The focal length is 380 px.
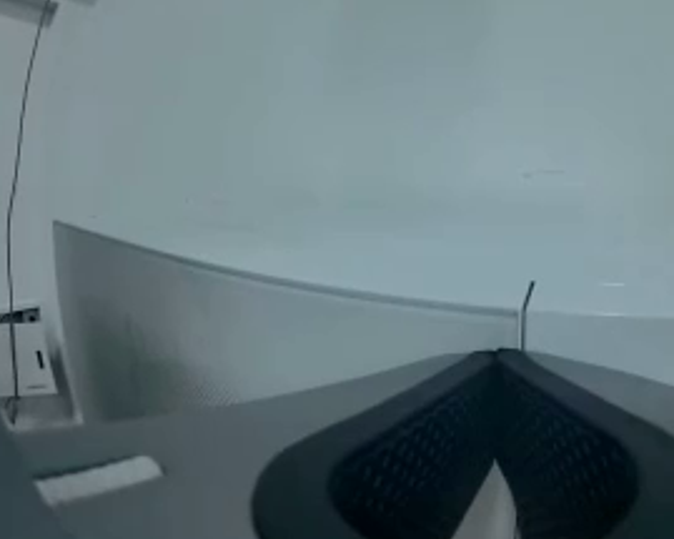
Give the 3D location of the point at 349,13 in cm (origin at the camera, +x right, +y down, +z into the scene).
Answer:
(-0.7, -33.3, 44.8)

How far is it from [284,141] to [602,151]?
0.424 metres

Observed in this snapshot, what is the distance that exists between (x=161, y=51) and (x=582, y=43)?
778 millimetres

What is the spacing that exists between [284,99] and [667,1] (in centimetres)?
51.5

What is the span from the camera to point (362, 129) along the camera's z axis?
465mm

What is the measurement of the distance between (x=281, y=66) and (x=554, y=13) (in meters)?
0.390

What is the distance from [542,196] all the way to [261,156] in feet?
1.334

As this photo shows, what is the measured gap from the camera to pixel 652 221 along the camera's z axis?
0.287 m

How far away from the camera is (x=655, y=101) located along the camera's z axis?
256 mm

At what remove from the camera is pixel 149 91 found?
2.474 ft

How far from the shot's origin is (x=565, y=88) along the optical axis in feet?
1.015

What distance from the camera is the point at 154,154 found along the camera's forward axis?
758 mm

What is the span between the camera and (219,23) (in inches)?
23.85

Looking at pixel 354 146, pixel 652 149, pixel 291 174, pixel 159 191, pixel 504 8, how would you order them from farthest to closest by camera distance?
pixel 159 191 → pixel 291 174 → pixel 354 146 → pixel 504 8 → pixel 652 149

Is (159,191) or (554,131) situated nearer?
(554,131)

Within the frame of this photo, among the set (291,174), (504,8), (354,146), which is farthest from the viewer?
(291,174)

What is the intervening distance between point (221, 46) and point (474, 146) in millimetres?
482

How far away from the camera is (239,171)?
610 millimetres

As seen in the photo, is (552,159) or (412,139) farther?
(412,139)

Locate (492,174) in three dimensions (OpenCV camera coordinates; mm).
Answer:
(163, -100, 378)

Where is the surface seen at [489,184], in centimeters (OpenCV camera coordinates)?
(16.1, -8.9, 38.2)

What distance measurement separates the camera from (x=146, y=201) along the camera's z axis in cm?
79.3
